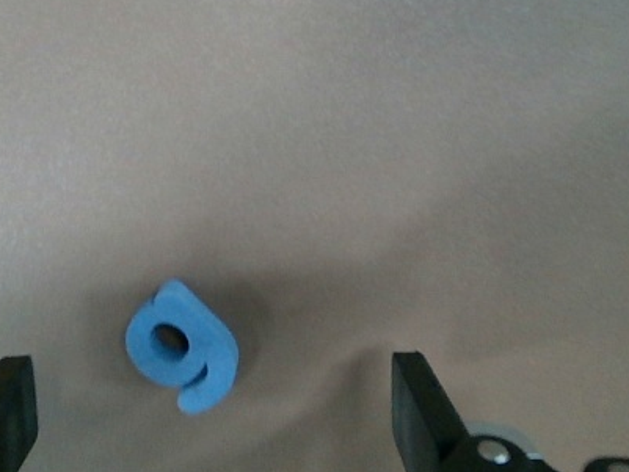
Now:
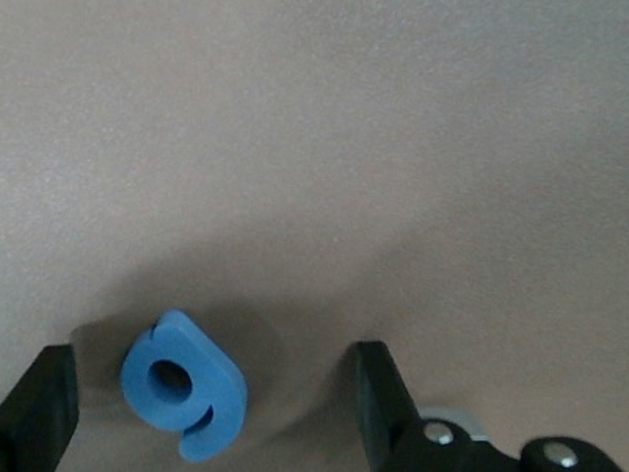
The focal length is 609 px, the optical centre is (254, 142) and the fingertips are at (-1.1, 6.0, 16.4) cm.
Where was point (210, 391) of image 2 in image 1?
[205, 350]
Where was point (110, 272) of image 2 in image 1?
[116, 246]
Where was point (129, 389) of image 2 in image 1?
[133, 350]
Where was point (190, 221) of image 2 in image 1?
[187, 201]
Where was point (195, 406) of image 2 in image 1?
[191, 364]
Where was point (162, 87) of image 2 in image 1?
[161, 80]
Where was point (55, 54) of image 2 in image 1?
[66, 51]
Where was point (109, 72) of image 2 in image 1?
[114, 69]
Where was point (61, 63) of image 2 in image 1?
[72, 60]
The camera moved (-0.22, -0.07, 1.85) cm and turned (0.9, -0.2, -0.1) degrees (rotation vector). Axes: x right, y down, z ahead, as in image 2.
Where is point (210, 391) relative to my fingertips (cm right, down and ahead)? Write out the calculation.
Same point in image 1: (205, 350)
Lens distortion: small
Corrected for the turn = (205, 350) rotated by (-0.9, 0.2, 0.1) degrees = (207, 361)
Parallax in y = 361 - 391 = -30 px
Pixels from centre = 361 - 142 = 219 px
Depth = (focal length * move down - pixels from centre * move ahead) / parallax = (609 * (-0.07) - 219 * 1.85) / (-30) = (-42.63 - 405.15) / (-30) = -447.78 / (-30) = 14.9 cm
Right of the camera = (x - centre x) * depth / focal length = (210 - 254) * 14.9 / 609 = -1.1 cm
Down from the camera = (y - centre y) * depth / focal length = (391 - 142) * 14.9 / 609 = 6.1 cm
Offset = (right, down, depth) - fingertips = (-1.1, 6.1, 14.9) - (-1.1, 6.0, 16.4) = (0.0, 0.1, -1.5) cm
Between the fingers? yes
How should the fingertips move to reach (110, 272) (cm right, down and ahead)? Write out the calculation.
Same point in image 1: (116, 246)
Lens distortion: small
Corrected for the turn = (116, 246) rotated by (-0.9, 0.2, 0.1) degrees = (118, 256)
Parallax in y = 256 - 272 = -16 px
Pixels from centre = 256 - 142 = 114 px
Depth = (focal length * move down - pixels from centre * move ahead) / parallax = (609 * (-0.07) - 114 * 1.85) / (-16) = (-42.63 - 210.9) / (-16) = -253.53 / (-16) = 15.8 cm
Right of the camera = (x - centre x) * depth / focal length = (110 - 254) * 15.8 / 609 = -3.7 cm
Down from the camera = (y - centre y) * depth / focal length = (272 - 142) * 15.8 / 609 = 3.4 cm
Offset = (right, down, depth) - fingertips = (-3.7, 3.4, 15.8) - (-1.1, 6.0, 16.4) = (-2.6, -2.6, -0.6) cm
Between the fingers? no
